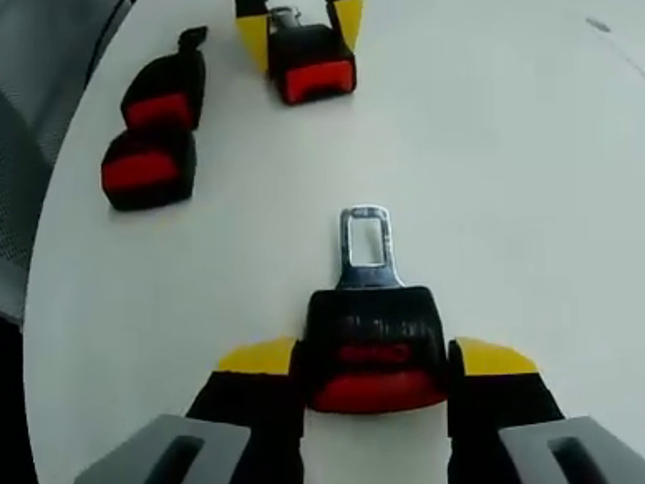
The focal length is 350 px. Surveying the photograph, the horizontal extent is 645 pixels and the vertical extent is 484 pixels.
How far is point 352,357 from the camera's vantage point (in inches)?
4.34

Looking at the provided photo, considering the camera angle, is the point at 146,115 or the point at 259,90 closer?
the point at 146,115

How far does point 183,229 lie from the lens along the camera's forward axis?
0.174 metres

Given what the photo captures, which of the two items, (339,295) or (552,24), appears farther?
(552,24)

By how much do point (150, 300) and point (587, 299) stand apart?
0.721ft

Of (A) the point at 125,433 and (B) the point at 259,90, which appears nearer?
(A) the point at 125,433

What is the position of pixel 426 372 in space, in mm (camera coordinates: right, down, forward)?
(34, 44, 108)

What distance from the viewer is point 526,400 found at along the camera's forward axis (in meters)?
0.069

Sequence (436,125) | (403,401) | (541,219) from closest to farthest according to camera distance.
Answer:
(403,401)
(541,219)
(436,125)

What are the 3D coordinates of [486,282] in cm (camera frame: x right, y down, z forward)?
(7.7, 2.1, 15.4)

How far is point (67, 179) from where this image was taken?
0.195 metres

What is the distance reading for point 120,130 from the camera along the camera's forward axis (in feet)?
0.708

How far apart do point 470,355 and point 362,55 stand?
23.9 centimetres

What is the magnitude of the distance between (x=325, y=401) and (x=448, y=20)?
0.336 m

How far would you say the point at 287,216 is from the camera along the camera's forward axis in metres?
0.177

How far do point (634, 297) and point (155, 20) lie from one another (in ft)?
1.621

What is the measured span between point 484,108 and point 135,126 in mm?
235

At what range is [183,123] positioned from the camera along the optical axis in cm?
19.2

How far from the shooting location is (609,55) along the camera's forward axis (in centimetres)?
26.6

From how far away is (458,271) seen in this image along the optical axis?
15.8 centimetres

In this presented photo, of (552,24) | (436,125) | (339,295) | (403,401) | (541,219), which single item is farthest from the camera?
(552,24)

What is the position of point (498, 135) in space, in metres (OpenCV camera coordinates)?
(0.116, -0.069, 0.204)

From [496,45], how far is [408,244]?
23.2 cm
